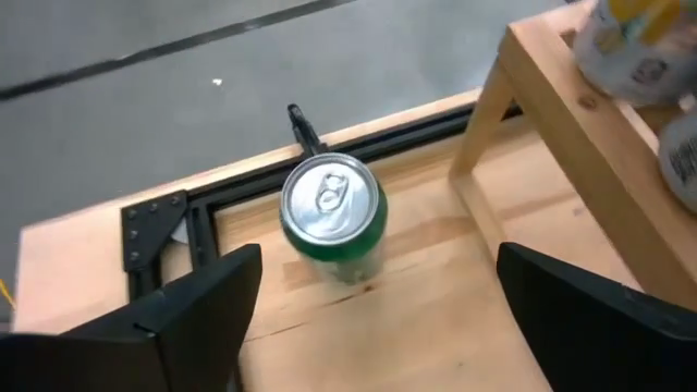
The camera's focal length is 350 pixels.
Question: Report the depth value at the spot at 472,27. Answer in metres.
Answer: The spot at 472,27 sits about 1.50 metres away.

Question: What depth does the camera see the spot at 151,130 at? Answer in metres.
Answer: I'd say 1.39 metres.

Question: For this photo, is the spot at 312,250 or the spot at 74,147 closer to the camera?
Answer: I'd say the spot at 312,250.

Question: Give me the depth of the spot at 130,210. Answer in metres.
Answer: Approximately 0.31 metres.

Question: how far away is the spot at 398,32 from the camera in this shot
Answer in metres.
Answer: Somewhere near 1.52 metres.

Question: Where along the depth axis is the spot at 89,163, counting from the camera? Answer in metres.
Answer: The camera is 1.34 metres from the spot at 89,163.

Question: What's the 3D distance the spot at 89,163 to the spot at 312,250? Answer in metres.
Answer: About 1.53 metres apart.

